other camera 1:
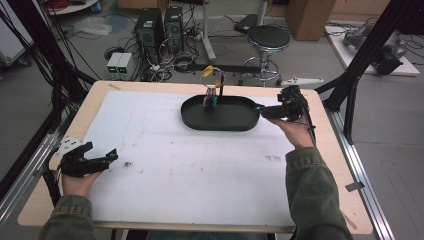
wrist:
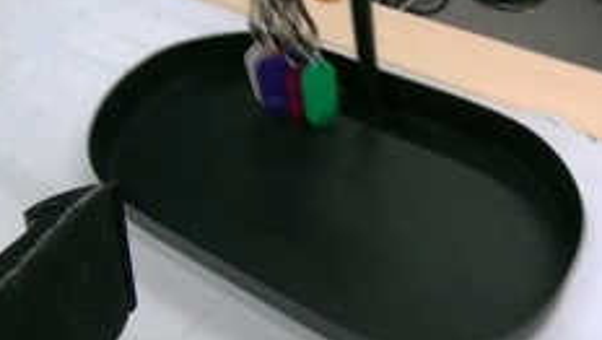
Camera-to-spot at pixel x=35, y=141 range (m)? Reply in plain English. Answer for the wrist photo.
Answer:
Close to 0.40 m.
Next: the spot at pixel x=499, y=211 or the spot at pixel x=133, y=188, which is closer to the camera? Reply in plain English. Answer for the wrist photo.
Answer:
It looks like the spot at pixel x=499, y=211 is nearer.
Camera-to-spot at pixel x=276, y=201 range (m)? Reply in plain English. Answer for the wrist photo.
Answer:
I'd estimate 0.34 m.
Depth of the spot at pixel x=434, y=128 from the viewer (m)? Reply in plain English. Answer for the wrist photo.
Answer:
The depth is 0.35 m.
